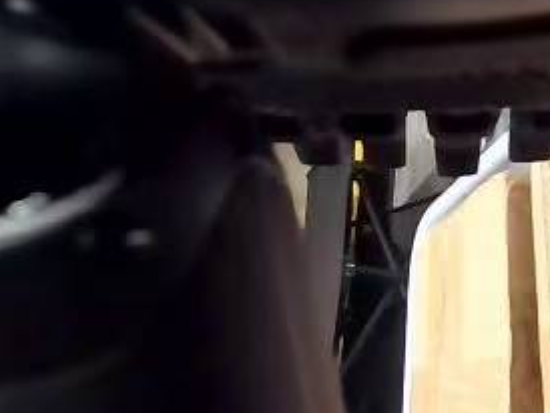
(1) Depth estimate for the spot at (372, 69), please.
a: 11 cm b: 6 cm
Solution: b: 6 cm
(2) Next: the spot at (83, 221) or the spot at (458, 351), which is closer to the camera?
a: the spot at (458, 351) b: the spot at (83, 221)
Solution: b: the spot at (83, 221)
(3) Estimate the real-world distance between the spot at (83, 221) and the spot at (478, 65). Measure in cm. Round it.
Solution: 4 cm
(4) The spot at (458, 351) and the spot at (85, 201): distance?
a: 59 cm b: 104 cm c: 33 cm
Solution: c: 33 cm
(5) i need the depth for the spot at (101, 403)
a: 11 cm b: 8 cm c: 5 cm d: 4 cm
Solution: c: 5 cm
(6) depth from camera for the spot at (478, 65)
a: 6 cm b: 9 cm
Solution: a: 6 cm
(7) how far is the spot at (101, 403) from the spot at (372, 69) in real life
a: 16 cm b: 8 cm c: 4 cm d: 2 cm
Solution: c: 4 cm
